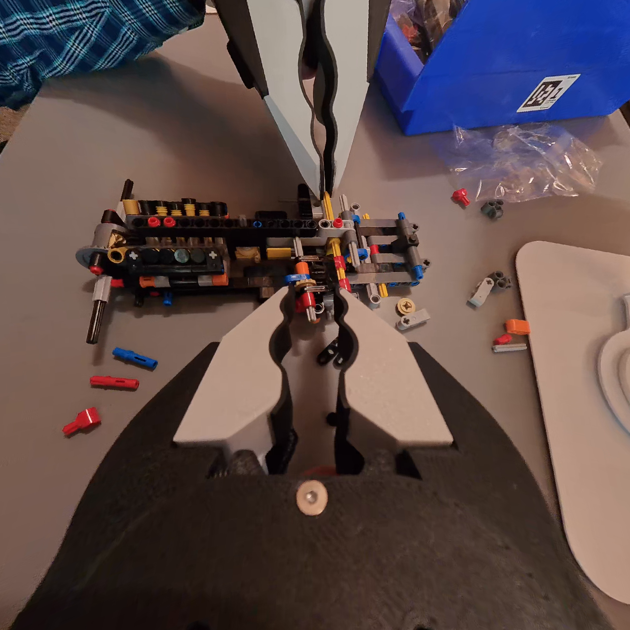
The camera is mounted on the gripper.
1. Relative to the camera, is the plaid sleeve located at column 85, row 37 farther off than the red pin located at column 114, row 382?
Yes.
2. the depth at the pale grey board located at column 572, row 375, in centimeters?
18.0
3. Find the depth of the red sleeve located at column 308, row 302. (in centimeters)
14.7
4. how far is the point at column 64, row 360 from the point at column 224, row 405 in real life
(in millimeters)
141
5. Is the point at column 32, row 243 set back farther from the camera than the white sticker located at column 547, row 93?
No.
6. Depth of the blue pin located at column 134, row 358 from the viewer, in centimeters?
14.9
